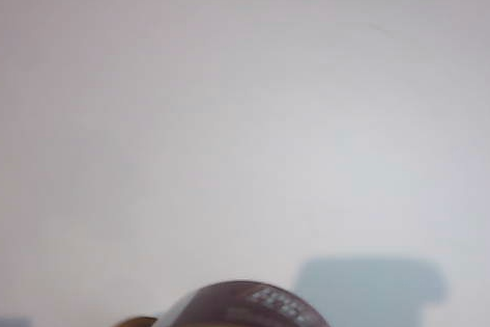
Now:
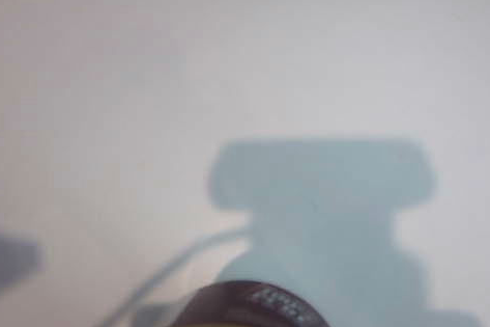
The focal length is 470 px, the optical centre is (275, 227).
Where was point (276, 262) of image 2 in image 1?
[168, 309]
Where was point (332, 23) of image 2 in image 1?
[186, 172]
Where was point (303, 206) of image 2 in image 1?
[180, 274]
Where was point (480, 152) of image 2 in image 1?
[273, 227]
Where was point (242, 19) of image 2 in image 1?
[138, 178]
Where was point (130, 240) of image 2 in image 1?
[83, 312]
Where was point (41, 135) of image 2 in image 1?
[30, 261]
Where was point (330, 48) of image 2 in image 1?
[187, 185]
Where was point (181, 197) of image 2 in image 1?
[111, 282]
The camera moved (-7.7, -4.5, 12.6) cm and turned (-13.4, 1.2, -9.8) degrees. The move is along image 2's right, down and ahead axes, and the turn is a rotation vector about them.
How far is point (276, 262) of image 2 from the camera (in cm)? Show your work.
In image 1: (168, 309)
Lens distortion: small
Without the rotation = (168, 309) rotated by (13.4, -1.2, 9.8) degrees = (156, 179)
Shift in x = 156 - 276 = -120 px
Pixels from centre = 156 - 275 = -119 px
Depth = (focal length × move right - pixels from centre × move ahead) / shift = (470 × (-7.7) - (-119) × 12.6) / (-120) = (-3619 - (-1499.4)) / (-120) = -2119.6 / (-120) = 17.7 cm
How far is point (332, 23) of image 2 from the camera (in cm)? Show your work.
In image 1: (186, 172)
Lens distortion: small
Without the rotation = (186, 172) rotated by (13.4, -1.2, 9.8) degrees = (191, 39)
Shift in x = 191 - 332 = -141 px
Pixels from centre = 191 - 275 = -84 px
Depth = (focal length × move right - pixels from centre × move ahead) / shift = (470 × (-7.7) - (-84) × 12.6) / (-141) = (-3619 - (-1058.4)) / (-141) = -2560.6 / (-141) = 18.2 cm
